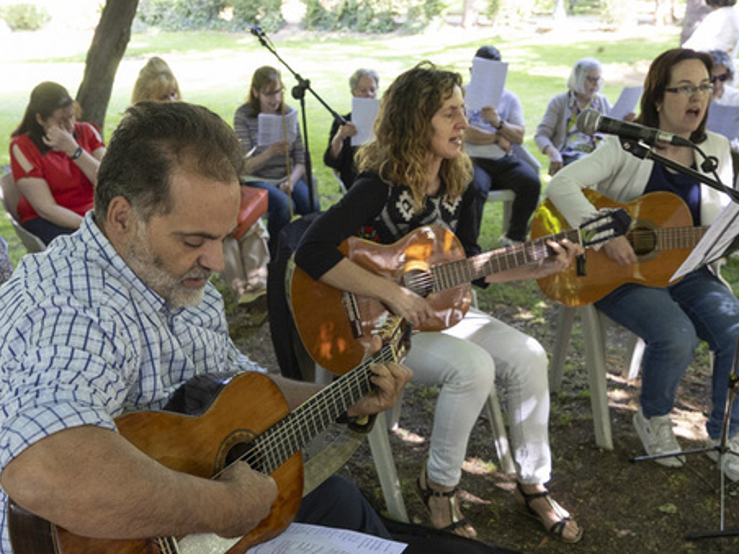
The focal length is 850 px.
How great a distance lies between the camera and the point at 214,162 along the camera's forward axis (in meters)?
1.84

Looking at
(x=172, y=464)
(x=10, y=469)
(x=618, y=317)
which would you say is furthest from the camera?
(x=618, y=317)

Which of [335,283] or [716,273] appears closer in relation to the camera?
[335,283]

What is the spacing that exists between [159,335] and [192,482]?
1.28 feet

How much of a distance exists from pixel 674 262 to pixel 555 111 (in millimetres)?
3579

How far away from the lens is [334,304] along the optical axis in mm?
3249

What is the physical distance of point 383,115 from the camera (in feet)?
11.1

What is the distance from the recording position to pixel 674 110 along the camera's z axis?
371 centimetres

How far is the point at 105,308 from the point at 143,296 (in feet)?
0.44

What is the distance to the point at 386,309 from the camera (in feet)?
10.5

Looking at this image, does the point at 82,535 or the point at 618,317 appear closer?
the point at 82,535

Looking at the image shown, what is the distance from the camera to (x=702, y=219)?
12.5 ft

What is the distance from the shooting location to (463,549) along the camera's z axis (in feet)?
9.47

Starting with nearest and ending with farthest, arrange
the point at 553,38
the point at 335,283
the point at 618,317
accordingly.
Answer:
the point at 335,283
the point at 618,317
the point at 553,38

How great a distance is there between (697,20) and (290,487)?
58.7 ft

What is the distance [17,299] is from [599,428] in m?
2.89

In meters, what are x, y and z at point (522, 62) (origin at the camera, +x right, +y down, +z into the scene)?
(3.34, -4.61, 19.37)

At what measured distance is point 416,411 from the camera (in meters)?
4.33

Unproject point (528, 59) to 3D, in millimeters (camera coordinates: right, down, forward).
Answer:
(3587, -4813, 19946)

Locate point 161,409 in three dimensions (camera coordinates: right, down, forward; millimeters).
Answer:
(-474, 305, 1915)

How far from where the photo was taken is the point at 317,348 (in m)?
3.28

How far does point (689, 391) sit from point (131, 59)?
22118 mm
